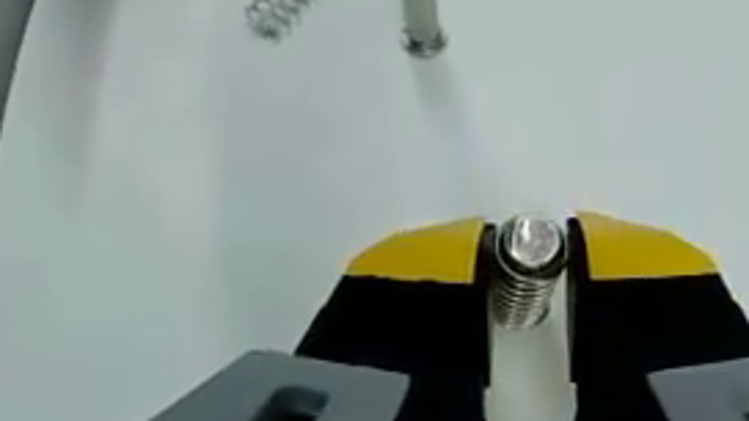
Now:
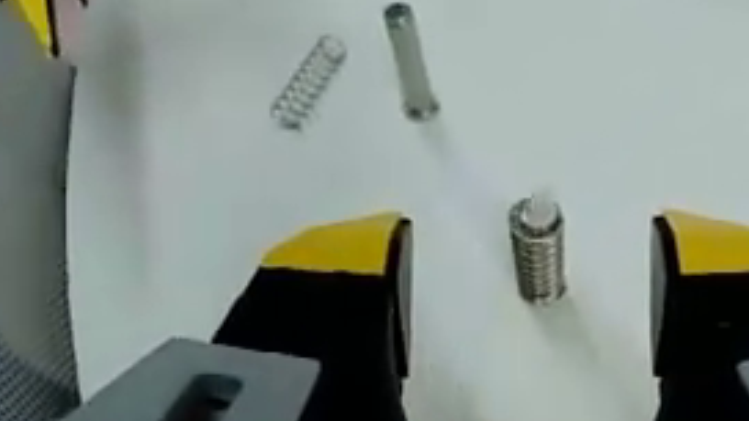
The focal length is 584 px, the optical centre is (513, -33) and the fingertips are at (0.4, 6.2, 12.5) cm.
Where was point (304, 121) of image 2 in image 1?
[283, 30]
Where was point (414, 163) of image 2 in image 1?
[403, 106]
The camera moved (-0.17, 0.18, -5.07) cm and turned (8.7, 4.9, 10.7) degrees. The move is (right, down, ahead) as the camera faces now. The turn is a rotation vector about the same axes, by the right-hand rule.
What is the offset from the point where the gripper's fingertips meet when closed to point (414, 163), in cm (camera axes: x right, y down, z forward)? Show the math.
Same point in image 1: (403, 106)
Lens distortion: too large to triangulate
Depth by eye: about 23.3 cm
Right of the camera: about -4.2 cm
Down from the camera: about 8.3 cm
Offset = (right, down, depth) - fingertips = (-4.2, 8.3, 23.3) - (0.4, 6.2, 12.5) = (-4.6, 2.1, 10.8) cm
Would closing now pinch that exact spot? no
